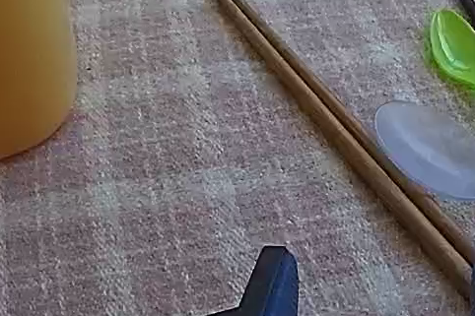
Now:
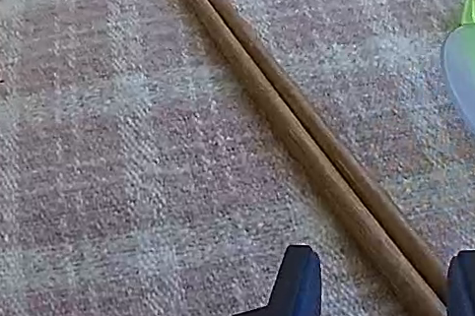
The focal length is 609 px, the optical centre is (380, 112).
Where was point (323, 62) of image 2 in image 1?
[332, 60]
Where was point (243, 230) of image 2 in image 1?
[280, 169]
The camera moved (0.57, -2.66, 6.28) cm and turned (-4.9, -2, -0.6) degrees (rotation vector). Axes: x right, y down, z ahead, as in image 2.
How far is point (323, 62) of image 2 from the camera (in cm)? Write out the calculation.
Match in image 1: (332, 60)
Lens distortion: small
Corrected for the turn = (332, 60) rotated by (4.9, 2, 0.6) degrees = (354, 7)
Parallax in y = 7 - 62 = -55 px
Pixels from centre = 7 - 112 = -105 px
Depth = (focal length * move down - pixels from centre * move ahead) / parallax = (609 * (-2.66) - (-105) * 6.28) / (-55) = (-1619.94 - (-659.4)) / (-55) = -960.54 / (-55) = 17.5 cm
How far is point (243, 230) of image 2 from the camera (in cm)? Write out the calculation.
Match in image 1: (280, 169)
Lens distortion: small
Corrected for the turn = (280, 169) rotated by (4.9, 2, 0.6) degrees = (302, 116)
Parallax in y = 116 - 230 = -114 px
Pixels from centre = 116 - 112 = 4 px
Depth = (focal length * move down - pixels from centre * move ahead) / parallax = (609 * (-2.66) - 4 * 6.28) / (-114) = (-1619.94 - 25.12) / (-114) = -1645.06 / (-114) = 14.4 cm
